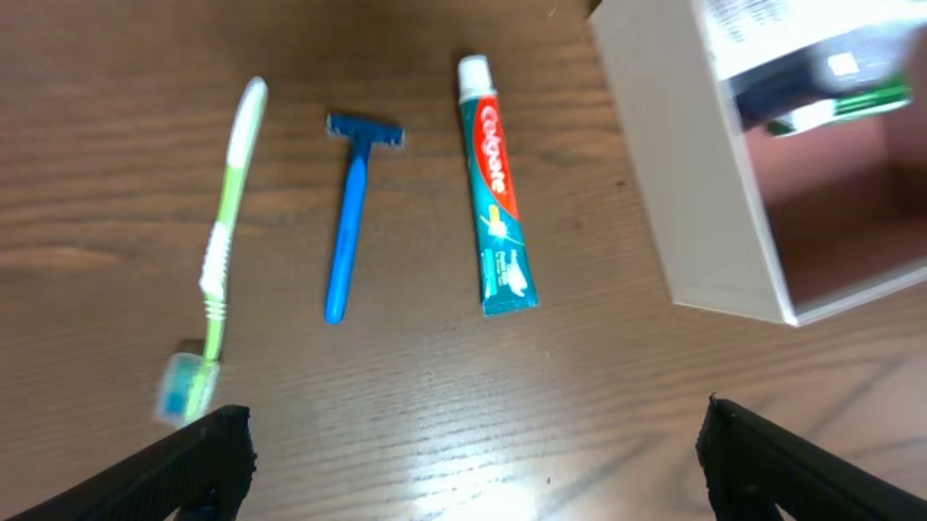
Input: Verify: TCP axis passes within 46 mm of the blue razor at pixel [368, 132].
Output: no
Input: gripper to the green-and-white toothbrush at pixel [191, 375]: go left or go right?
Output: left
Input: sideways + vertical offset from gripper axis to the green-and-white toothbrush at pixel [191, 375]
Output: left 143 mm, down 89 mm
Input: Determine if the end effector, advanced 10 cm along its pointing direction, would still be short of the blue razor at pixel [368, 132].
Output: yes
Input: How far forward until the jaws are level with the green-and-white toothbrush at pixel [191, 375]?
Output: 121 mm
